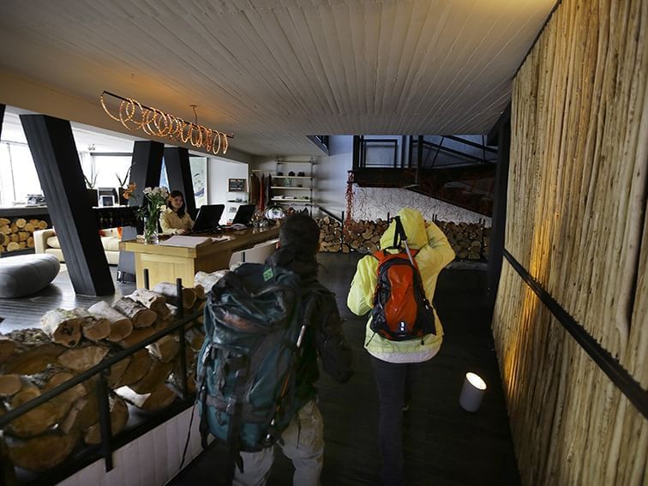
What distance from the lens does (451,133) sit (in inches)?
253

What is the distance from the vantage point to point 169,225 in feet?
15.8

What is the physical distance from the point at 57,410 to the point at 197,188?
32.3ft

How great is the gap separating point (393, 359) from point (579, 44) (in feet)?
5.79

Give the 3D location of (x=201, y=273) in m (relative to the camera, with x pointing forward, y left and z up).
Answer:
(2.80, 0.99, -0.25)

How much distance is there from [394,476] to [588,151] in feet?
5.77

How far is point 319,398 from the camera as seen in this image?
2.59 metres

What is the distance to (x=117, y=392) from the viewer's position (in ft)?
6.64

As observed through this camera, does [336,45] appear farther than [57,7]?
Yes

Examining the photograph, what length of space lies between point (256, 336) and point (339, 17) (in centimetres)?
220

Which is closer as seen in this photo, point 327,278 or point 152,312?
point 152,312

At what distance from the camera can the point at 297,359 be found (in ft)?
4.19

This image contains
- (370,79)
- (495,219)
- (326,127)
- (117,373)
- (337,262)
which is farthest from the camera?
(337,262)

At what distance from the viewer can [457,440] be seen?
2168 mm

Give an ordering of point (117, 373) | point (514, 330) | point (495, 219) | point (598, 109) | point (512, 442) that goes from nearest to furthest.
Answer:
point (598, 109) → point (117, 373) → point (512, 442) → point (514, 330) → point (495, 219)

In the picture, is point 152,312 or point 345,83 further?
point 345,83

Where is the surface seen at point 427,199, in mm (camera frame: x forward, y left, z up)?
(9180, -2752, 1165)

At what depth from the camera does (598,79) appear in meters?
1.38

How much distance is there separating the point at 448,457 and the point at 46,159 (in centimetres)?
541

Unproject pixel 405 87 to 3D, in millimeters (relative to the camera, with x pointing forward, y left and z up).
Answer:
(3828, -910, 1724)

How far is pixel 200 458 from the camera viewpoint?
1992 mm

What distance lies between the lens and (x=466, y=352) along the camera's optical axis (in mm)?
3383

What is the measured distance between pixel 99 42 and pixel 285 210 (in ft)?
21.8
